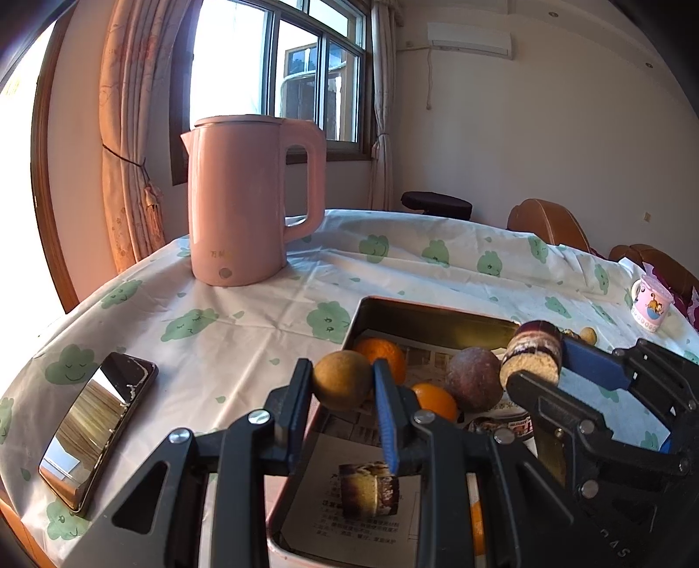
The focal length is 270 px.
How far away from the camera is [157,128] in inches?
23.92

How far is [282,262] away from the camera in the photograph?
1.211ft

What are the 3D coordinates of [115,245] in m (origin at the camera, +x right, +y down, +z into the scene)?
(-0.719, -0.171, 0.608)

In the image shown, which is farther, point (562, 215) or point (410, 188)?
point (410, 188)

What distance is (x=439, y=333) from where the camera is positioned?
0.748ft

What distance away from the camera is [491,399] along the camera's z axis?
15.3cm

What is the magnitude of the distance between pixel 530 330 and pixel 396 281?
0.23 meters

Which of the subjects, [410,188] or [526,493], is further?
[410,188]

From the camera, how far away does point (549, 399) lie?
0.269 ft

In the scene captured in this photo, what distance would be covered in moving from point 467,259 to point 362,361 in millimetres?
339

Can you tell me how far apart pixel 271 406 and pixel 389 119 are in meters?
2.47

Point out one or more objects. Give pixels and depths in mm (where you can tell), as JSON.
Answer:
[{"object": "metal tray", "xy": [420, 313], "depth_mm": 223}, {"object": "pink mug", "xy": [651, 304]}, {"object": "pink kettle", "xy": [245, 197], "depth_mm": 285}, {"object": "round tan fruit", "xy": [341, 379], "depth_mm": 103}, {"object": "phone", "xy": [96, 426]}, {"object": "brown round fruit", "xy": [474, 385], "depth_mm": 157}]

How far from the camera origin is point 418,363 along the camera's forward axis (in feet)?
0.72

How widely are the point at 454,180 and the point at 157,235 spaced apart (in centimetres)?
236.9

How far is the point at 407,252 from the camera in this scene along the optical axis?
38.3cm

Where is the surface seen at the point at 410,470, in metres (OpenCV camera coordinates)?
(0.020, 0.051, 0.066)

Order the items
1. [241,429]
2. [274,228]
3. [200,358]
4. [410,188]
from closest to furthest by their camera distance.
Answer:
[241,429]
[200,358]
[274,228]
[410,188]

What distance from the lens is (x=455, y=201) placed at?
1.96 m
